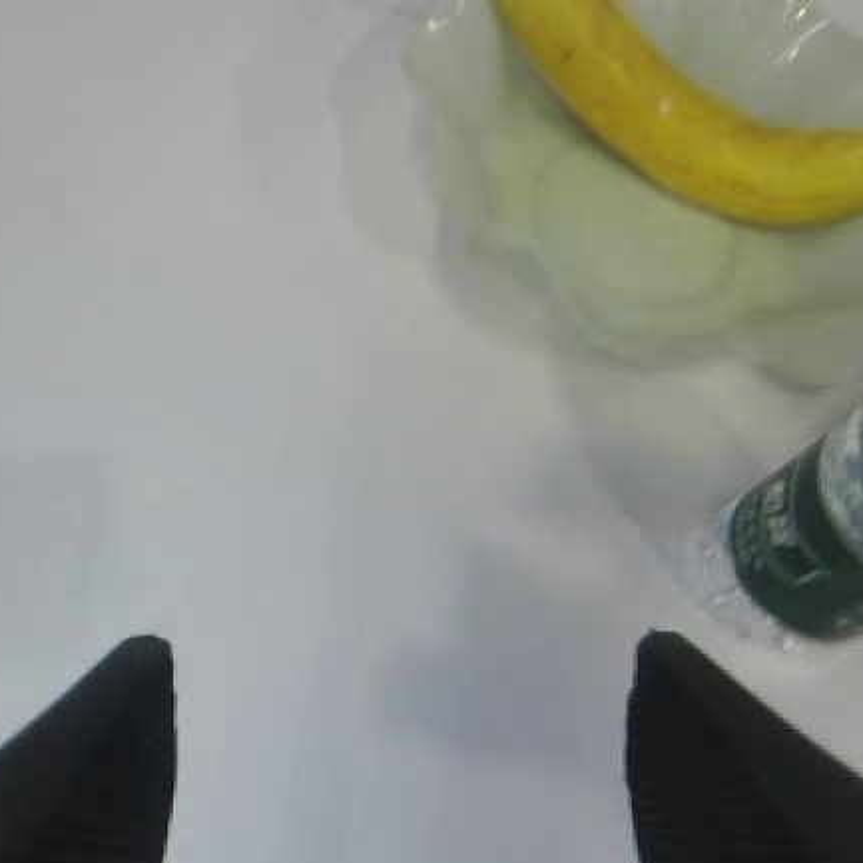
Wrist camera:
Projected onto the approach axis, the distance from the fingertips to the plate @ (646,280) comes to 11.9 inches.
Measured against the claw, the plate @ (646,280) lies right.
